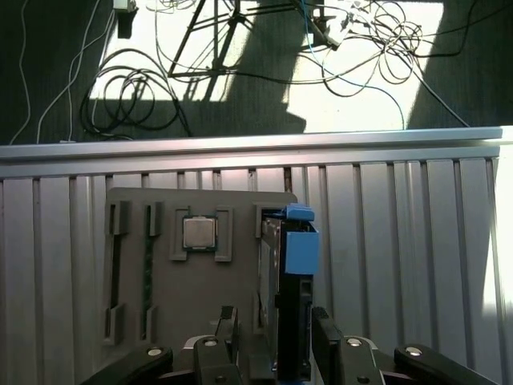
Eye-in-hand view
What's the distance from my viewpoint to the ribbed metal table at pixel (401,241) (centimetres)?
36.1 centimetres
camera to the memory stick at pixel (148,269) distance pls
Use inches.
12.9 inches
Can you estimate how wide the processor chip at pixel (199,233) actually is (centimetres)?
3.4 centimetres
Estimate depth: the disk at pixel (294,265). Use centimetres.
19.6 centimetres
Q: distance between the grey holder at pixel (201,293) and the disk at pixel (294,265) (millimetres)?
178 millimetres
